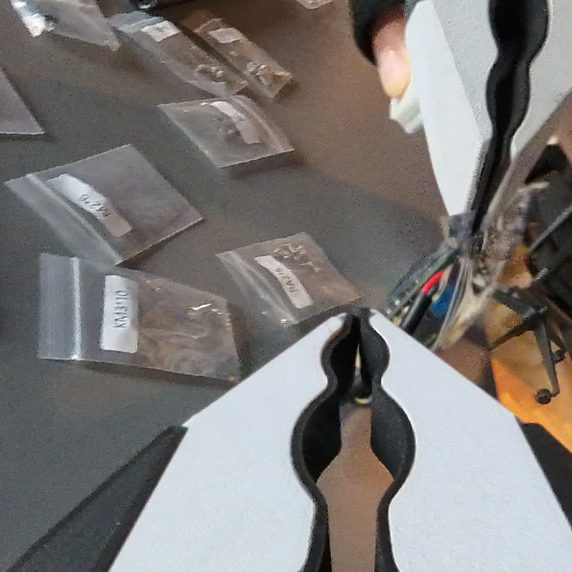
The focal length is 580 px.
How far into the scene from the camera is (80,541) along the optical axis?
7.7cm

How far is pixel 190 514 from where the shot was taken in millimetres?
79

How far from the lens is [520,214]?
0.190 m

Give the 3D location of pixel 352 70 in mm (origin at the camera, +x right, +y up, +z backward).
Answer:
(57, 156, -459)

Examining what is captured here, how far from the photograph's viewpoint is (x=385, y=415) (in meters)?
0.098

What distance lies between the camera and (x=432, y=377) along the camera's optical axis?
0.103 m

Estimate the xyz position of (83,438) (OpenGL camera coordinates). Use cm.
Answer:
(-5.4, -4.4, -16.4)

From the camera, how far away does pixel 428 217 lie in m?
0.369

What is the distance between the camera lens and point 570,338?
2.881m

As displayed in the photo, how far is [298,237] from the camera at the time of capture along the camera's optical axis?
281mm

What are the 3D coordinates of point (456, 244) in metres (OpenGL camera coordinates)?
(0.051, 0.011, -0.164)

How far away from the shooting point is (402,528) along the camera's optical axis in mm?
72
